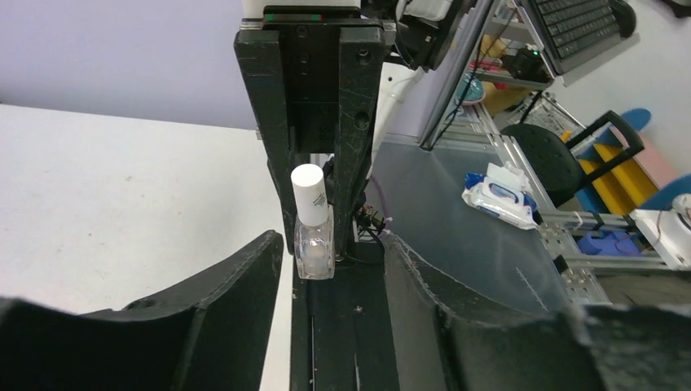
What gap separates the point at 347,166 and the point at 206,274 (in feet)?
0.374

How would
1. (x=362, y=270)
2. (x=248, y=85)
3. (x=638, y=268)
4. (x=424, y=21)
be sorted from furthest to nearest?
(x=638, y=268)
(x=362, y=270)
(x=424, y=21)
(x=248, y=85)

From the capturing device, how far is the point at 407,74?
51.3cm

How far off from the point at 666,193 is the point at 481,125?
130.4 centimetres

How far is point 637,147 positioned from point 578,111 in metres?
1.663

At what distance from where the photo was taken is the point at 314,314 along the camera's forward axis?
565 mm

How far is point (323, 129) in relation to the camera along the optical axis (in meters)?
0.227

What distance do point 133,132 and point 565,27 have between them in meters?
0.859

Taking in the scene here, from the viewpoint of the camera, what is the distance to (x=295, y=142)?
0.662 ft

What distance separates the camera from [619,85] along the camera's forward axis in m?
2.129

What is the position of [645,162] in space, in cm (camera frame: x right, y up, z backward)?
(160.5, 19.8, -184.8)

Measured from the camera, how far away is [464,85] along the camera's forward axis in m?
0.800

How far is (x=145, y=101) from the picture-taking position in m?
0.800

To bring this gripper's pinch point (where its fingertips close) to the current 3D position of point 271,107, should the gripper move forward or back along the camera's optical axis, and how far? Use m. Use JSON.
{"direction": "forward", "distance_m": 0.035}

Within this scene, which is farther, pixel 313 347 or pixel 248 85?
pixel 313 347

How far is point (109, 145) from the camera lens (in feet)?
2.336

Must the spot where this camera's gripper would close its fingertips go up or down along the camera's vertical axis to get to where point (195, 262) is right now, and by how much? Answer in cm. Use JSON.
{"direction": "down", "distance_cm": 8.7}

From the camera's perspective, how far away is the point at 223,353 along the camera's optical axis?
0.261 feet

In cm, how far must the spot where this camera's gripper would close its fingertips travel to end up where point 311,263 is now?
4.8

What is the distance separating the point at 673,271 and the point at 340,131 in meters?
0.932

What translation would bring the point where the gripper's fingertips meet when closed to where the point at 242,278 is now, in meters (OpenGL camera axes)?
(-0.022, -0.004, 0.056)

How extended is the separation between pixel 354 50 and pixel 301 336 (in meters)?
0.471

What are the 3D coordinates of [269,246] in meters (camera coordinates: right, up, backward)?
(-0.026, -0.016, -0.122)

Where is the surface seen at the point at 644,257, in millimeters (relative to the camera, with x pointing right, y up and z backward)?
(664, -128, -767)

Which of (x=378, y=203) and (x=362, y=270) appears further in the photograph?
(x=378, y=203)

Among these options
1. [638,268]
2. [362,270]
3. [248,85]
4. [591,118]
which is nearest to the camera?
[248,85]

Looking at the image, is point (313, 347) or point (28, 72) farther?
point (28, 72)
